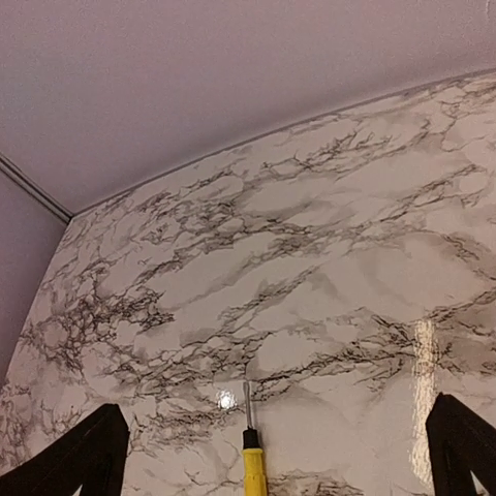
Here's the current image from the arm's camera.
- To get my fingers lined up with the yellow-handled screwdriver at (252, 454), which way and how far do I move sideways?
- Left: 18 millimetres
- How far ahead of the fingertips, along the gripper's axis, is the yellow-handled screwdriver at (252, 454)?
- ~104 millimetres
